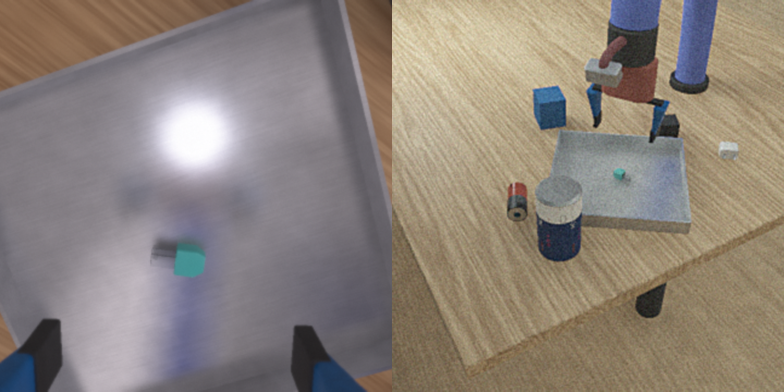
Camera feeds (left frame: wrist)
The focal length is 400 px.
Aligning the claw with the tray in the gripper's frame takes 1 cm to the right and 6 cm up.
